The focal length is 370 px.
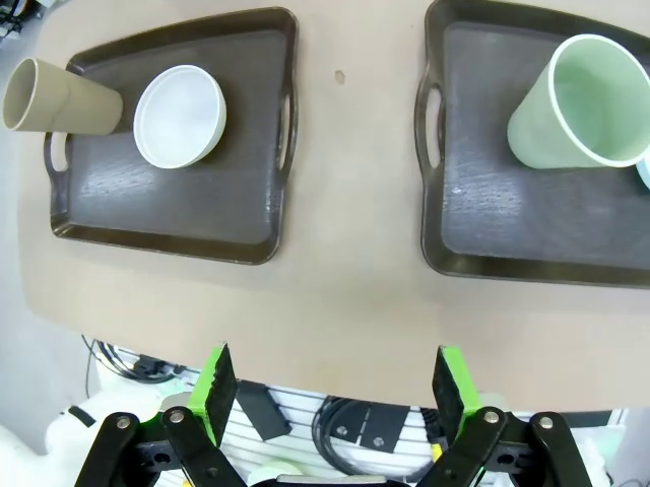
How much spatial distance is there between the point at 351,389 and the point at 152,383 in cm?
43.0

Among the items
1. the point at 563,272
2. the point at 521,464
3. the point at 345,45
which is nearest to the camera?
the point at 521,464

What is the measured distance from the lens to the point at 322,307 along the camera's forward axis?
1.316ft

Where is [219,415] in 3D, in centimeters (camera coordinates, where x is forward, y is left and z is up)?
(11.5, 3.7, -5.7)

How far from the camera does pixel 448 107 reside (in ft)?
1.113

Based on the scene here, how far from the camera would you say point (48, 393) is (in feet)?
6.140

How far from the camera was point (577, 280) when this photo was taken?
1.024 ft

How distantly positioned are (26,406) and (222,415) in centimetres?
318.6

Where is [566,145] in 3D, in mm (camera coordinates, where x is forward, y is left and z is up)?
(191, -151, 67)

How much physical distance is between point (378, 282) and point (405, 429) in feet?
1.018

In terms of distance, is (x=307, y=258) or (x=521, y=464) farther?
(x=307, y=258)

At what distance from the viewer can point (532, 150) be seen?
26.8cm

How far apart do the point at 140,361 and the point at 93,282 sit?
0.216 metres

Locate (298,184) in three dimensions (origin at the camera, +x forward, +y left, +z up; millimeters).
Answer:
(389, 30, 72)

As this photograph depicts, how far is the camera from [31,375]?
190.5cm

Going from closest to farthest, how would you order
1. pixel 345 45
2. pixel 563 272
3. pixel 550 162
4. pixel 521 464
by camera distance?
1. pixel 521 464
2. pixel 550 162
3. pixel 563 272
4. pixel 345 45

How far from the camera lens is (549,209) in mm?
328

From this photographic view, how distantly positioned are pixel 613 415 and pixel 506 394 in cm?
31.8

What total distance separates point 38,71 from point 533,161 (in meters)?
0.495

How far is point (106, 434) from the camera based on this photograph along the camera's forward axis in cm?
8.1

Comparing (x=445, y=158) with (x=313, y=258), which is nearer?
(x=445, y=158)

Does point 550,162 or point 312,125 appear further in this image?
point 312,125

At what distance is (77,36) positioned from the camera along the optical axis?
439 mm
